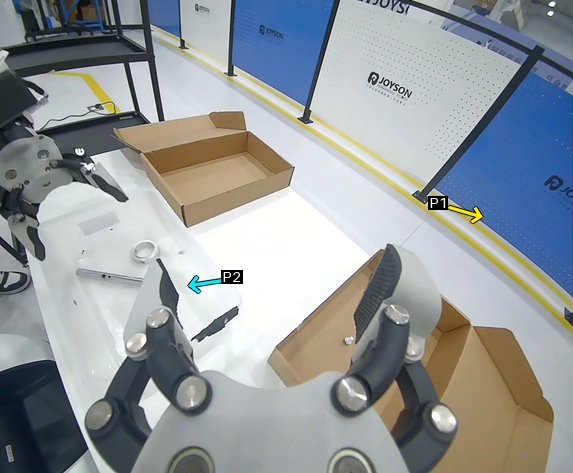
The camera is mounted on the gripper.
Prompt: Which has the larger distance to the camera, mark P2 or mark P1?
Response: mark P1

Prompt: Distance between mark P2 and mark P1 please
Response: 6.3 ft

